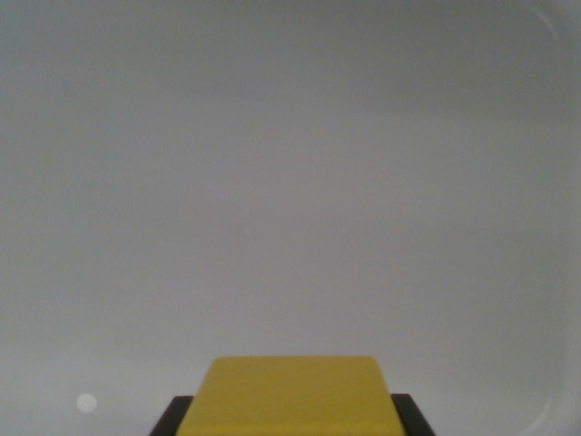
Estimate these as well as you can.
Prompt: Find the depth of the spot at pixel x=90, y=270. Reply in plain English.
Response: Measured from the camera, the spot at pixel x=90, y=270 is 0.427 m away.

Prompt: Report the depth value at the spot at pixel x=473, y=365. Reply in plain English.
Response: From the lens, the spot at pixel x=473, y=365 is about 0.426 m away.

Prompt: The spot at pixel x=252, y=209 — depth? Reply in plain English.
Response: The estimated depth of the spot at pixel x=252, y=209 from the camera is 0.421 m.

